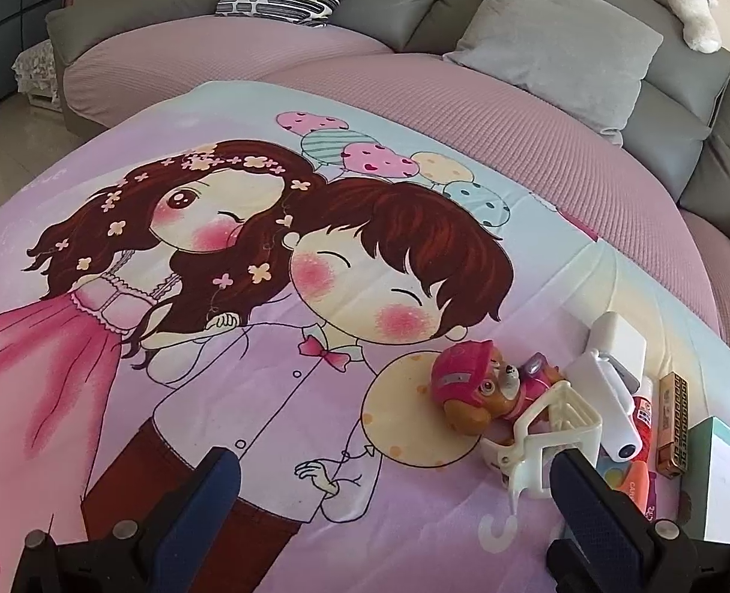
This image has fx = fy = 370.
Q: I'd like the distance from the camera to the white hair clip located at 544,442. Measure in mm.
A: about 124 millimetres
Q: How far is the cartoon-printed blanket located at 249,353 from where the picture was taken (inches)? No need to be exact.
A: about 7 inches
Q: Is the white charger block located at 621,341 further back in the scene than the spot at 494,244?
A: no
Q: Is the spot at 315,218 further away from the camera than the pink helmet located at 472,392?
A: yes
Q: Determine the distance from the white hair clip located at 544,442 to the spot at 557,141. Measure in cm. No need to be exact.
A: about 50 centimetres
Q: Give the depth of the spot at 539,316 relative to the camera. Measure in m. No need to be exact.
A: about 0.22 metres
